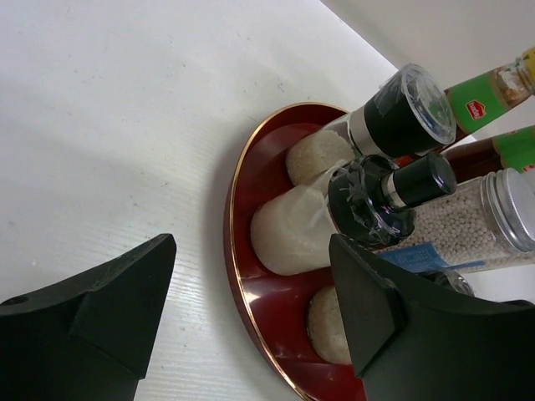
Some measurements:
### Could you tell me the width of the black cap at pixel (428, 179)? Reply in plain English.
Close to 1.2 in.

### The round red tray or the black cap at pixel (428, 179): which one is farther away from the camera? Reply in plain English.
The round red tray is farther.

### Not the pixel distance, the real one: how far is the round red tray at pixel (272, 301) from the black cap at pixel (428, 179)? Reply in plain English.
approx 5.9 in

